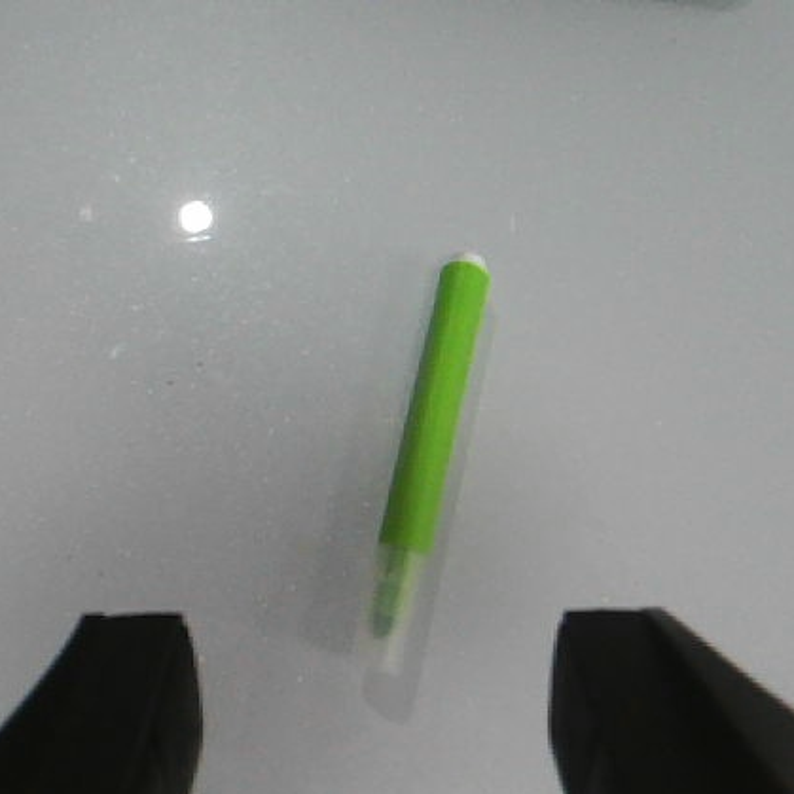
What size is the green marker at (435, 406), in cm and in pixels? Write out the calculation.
Physical size: about 12.4 cm
Endpoints: (384, 640), (468, 255)
Apparent size = sqrt((468 - 384)^2 + (640 - 255)^2) = 394 px
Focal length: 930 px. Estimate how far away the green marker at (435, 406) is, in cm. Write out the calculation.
Depth = focal length * physical size / apparent size = 930 * 12.4 / 394 = 29.3 cm
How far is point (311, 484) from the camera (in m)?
0.29
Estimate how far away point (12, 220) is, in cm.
32.3
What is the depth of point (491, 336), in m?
0.31
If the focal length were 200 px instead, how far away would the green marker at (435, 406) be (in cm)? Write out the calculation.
Depth = focal length * physical size / apparent size = 200 * 12.4 / 394 = 6.3 cm
